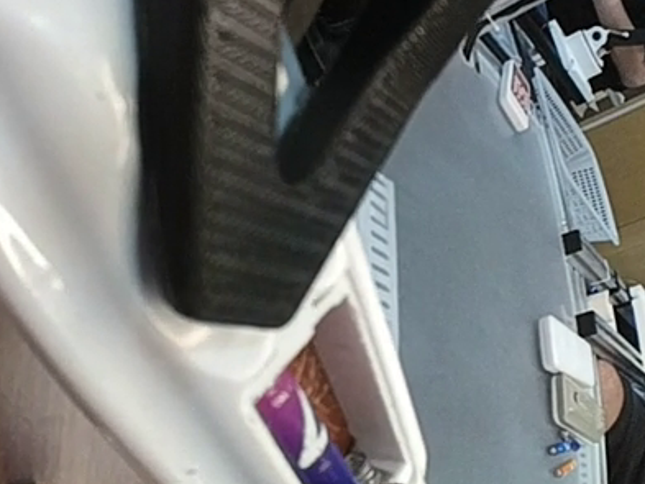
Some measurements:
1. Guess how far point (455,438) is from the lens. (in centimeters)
approx. 35.0 centimeters
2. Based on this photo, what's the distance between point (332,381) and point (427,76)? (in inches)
approx. 2.0 inches
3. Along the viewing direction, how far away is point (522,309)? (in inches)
approx. 19.7 inches
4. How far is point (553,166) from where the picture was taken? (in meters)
approx. 0.770 meters
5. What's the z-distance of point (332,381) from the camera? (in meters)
approx. 0.089 meters
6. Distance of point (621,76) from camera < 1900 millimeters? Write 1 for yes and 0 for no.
1
